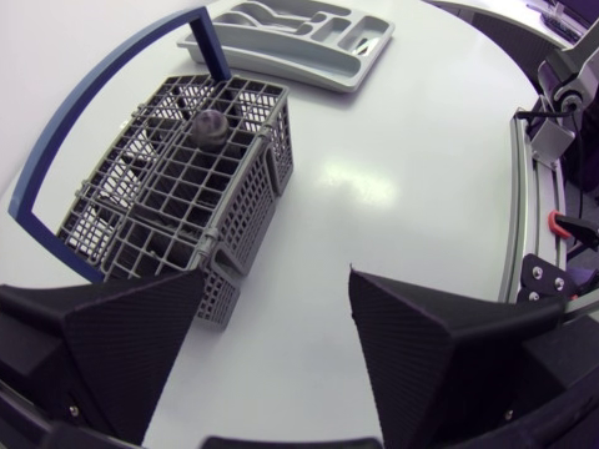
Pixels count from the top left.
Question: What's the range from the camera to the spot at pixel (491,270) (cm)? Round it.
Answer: About 27 cm.

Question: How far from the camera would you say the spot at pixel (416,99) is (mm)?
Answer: Looks like 393 mm.

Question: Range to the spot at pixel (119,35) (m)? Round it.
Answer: The spot at pixel (119,35) sits about 0.50 m away.

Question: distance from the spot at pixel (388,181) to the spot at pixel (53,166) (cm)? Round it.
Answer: Estimated: 59 cm.

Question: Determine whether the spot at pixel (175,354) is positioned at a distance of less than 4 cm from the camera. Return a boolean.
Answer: False

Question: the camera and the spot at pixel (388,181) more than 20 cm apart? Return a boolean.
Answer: True

